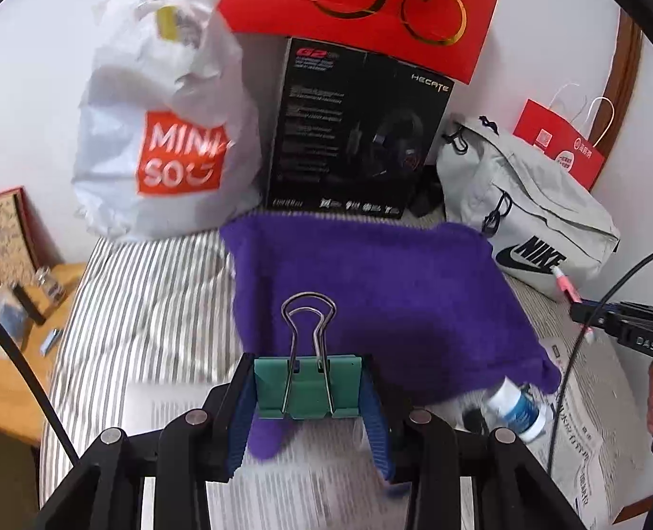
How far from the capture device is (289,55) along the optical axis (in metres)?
0.25

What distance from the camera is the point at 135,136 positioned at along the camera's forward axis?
0.22m

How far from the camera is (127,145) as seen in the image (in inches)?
8.91

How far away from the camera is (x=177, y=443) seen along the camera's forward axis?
56 mm

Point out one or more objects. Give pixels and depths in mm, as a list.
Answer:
- white bottle [515,407]: 221 mm

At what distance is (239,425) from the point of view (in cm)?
7.4

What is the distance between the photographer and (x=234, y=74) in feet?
0.68

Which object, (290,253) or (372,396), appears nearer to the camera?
(372,396)

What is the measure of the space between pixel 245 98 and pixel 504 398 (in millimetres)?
381

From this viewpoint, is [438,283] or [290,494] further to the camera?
[438,283]

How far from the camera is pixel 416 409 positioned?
2.96 inches

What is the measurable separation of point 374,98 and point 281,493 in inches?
15.89

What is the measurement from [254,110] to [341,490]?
358 millimetres

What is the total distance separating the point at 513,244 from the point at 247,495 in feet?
1.48

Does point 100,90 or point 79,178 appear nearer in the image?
point 100,90

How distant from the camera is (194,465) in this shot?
0.05 m

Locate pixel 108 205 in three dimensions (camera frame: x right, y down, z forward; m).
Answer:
(-0.249, -0.075, 0.265)

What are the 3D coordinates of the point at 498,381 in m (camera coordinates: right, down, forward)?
(0.185, 0.118, 0.253)
